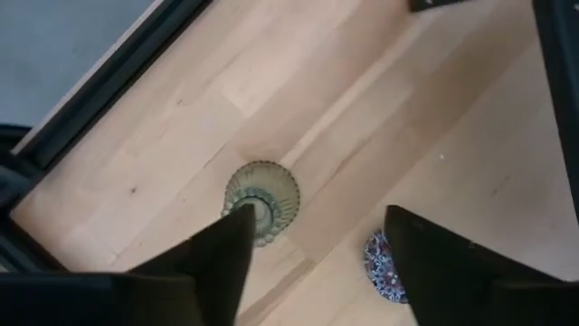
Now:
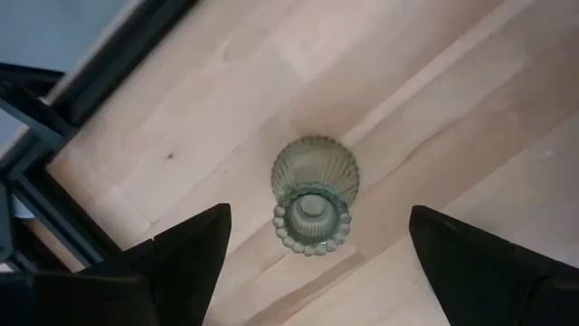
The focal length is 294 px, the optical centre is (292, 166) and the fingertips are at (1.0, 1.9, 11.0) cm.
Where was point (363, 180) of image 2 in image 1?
[302, 194]
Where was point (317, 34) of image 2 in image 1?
[254, 78]
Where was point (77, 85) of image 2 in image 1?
[43, 134]
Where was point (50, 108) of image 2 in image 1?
[18, 157]
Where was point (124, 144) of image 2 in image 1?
[90, 184]
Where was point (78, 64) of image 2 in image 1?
[46, 117]
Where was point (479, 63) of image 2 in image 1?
[378, 93]
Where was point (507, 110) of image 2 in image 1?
[405, 127]
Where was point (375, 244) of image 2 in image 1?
[321, 248]
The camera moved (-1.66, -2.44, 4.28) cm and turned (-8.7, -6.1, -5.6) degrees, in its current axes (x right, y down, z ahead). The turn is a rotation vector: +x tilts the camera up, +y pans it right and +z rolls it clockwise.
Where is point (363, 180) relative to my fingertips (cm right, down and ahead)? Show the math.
Same point in image 1: (302, 194)
Lens distortion: small
With the camera's turn undone = (302, 194) rotated by (8.7, 6.1, 5.6) degrees = (333, 152)
Parallax in x = 333 − 363 = -30 px
Pixels from centre = 333 − 292 = 41 px
Depth = (focal length × move right − pixels from centre × move ahead) / parallax = (294 × (-1.66) − 41 × 4.28) / (-30) = (-488.04 − 175.48) / (-30) = -663.52 / (-30) = 22.1 cm
Right of the camera = (x − centre x) × depth / focal length = (363 − 292) × 22.1 / 294 = 5.3 cm
Down from the camera = (y − centre y) × depth / focal length = (180 − 166) × 22.1 / 294 = 1.1 cm
Offset = (right, down, depth) − fingertips = (5.3, 1.1, 22.1) − (1.0, 1.9, 11.0) = (4.3, -0.8, 11.1) cm
Is that point where the fingertips would close? no
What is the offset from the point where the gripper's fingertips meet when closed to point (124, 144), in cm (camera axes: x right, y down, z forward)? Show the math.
Same point in image 1: (90, 184)
Lens distortion: small
With the camera's turn undone = (90, 184) rotated by (8.7, 6.1, 5.6) degrees = (133, 122)
Parallax in y = 122 − 144 = -22 px
Pixels from centre = 122 − 166 = -44 px
Depth = (focal length × move down − pixels from centre × move ahead) / parallax = (294 × (-2.44) − (-44) × 4.28) / (-22) = (-717.36 − (-188.32)) / (-22) = -529.04 / (-22) = 24.0 cm
Right of the camera = (x − centre x) × depth / focal length = (124 − 292) × 24.0 / 294 = -13.7 cm
Down from the camera = (y − centre y) × depth / focal length = (144 − 166) × 24.0 / 294 = -1.8 cm
Offset = (right, down, depth) − fingertips = (-13.7, -1.8, 24.0) − (1.0, 1.9, 11.0) = (-14.7, -3.7, 13.0) cm
Is that point where the fingertips would close? no
